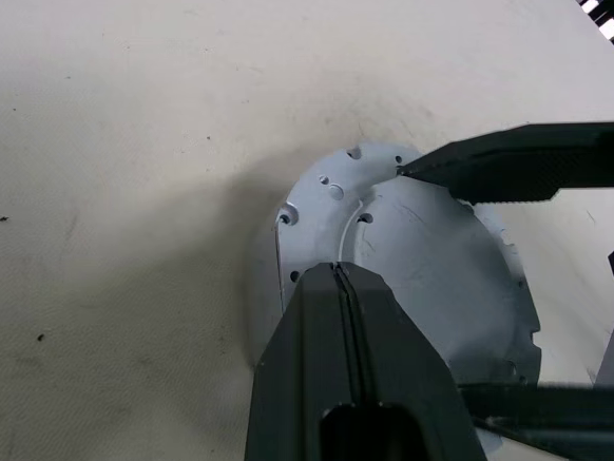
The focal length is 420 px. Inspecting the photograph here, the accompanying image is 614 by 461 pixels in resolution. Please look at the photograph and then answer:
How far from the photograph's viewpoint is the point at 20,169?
111 mm

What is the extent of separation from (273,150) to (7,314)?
10.1 centimetres

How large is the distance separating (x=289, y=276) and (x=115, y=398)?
0.174ft

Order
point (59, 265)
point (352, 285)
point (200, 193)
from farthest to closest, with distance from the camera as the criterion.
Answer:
point (200, 193) > point (59, 265) > point (352, 285)

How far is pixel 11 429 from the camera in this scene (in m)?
0.089

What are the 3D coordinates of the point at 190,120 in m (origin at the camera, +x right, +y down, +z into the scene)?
(-0.041, -0.039, 0.146)

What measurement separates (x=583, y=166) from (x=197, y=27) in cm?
14.5

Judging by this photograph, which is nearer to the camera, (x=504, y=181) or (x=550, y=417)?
(x=550, y=417)

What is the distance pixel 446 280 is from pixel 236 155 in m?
0.083

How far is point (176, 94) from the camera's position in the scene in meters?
0.147

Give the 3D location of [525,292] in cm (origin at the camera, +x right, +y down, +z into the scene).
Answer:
(6.9, 2.0, 13.2)

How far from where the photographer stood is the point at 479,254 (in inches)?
5.09

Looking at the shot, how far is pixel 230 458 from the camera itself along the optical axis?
108 mm

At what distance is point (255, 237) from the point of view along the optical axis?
140 millimetres

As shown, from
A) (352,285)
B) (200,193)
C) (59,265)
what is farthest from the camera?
(200,193)

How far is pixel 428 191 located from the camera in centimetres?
12.9

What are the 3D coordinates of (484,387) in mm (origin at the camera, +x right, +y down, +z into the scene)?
(41, 36, 96)

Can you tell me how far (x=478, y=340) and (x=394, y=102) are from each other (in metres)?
0.133

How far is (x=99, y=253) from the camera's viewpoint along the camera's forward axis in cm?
11.3

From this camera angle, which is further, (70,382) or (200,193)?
(200,193)

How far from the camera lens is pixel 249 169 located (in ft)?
0.494

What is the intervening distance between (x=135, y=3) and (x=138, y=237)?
0.309 feet

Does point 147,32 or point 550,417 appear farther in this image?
point 147,32
